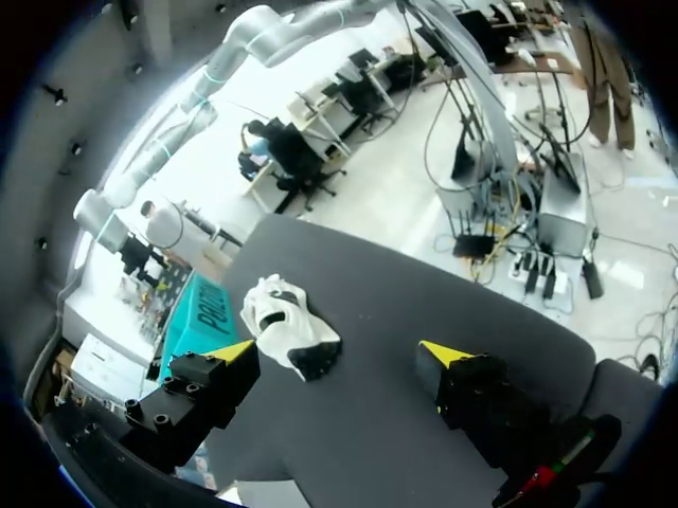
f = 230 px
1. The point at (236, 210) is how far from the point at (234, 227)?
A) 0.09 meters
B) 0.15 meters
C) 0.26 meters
C)
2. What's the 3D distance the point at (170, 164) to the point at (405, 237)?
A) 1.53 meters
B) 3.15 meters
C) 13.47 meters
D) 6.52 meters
B)
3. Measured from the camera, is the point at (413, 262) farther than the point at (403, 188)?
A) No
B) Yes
A)
